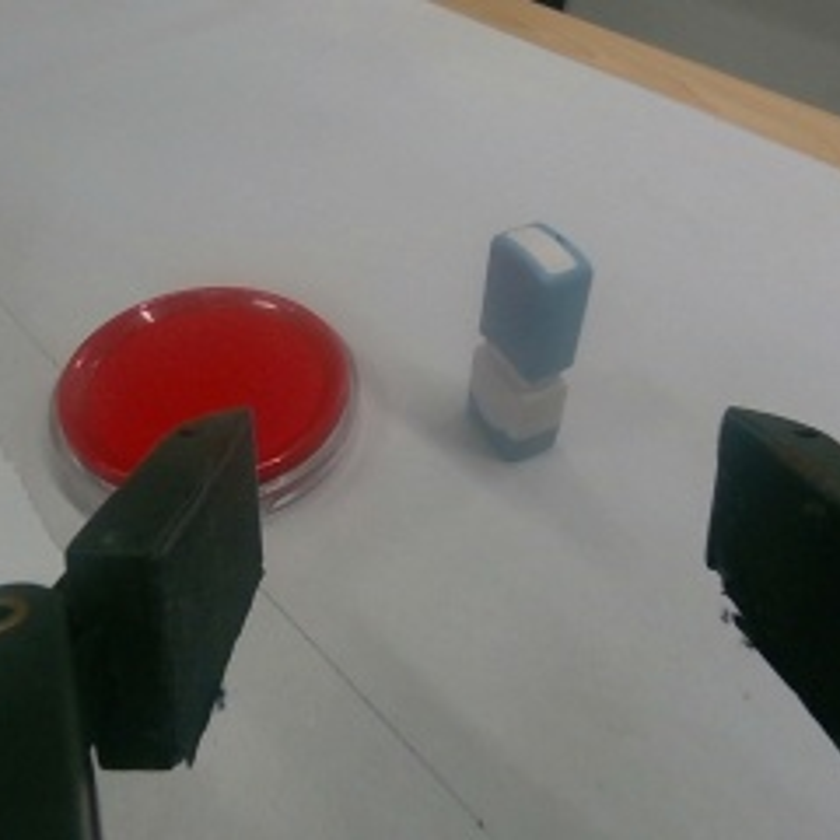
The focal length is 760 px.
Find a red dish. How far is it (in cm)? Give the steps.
Location: (204, 393)
Opposite edges: (54, 388), (355, 401)
Span in pixels = sqrt((355 - 54)^2 + (401 - 388)^2) = 301 px
True span ≈ 7.9 cm
Distance from the camera = focal length * true span / span in pixels = 760 * 7.9 / 301 = 19.9 cm
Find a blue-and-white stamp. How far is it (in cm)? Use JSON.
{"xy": [530, 341], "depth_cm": 17.7}
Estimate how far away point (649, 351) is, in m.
0.24
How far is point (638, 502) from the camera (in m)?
0.20
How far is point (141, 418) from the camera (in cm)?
19.6
